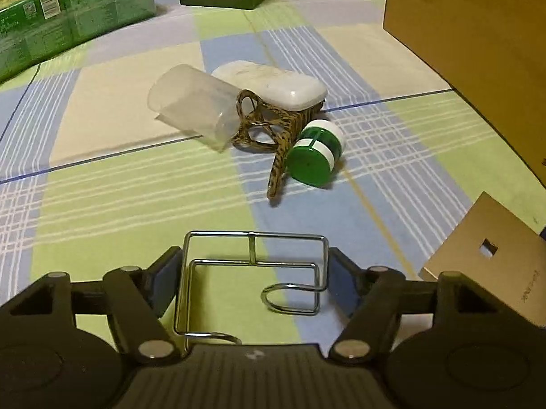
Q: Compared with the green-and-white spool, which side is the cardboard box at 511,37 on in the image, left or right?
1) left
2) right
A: 2)
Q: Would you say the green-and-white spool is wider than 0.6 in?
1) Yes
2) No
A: 1)
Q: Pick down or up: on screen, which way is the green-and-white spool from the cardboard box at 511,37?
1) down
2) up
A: 1)
